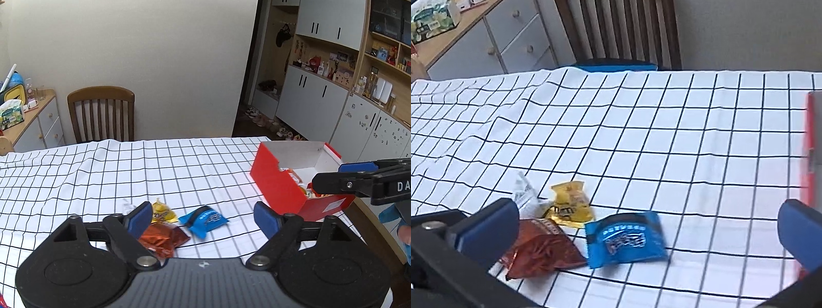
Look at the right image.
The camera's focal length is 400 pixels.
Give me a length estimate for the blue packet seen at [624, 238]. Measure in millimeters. It measures roughly 81mm.
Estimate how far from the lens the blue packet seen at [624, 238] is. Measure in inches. About 14.8in from the camera.
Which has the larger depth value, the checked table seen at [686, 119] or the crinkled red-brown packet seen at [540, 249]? The checked table lies farther out.
